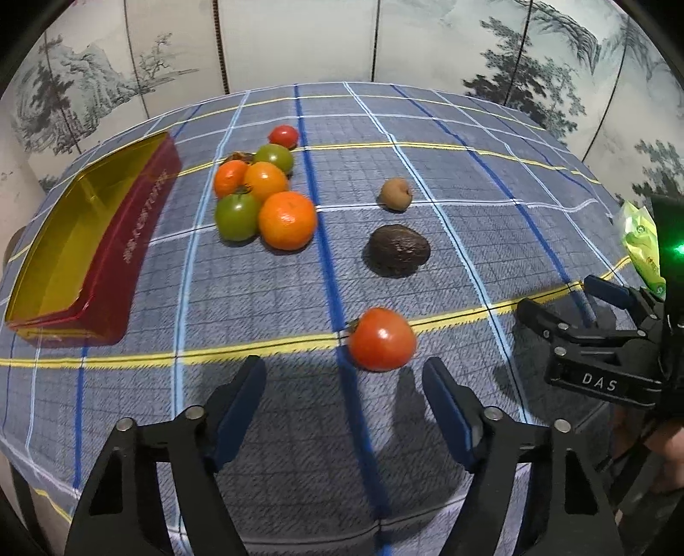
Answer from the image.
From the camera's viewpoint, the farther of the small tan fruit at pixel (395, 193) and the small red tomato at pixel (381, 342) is the small tan fruit.
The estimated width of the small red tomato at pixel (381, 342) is three centimetres.
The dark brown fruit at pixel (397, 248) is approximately four centimetres in width.
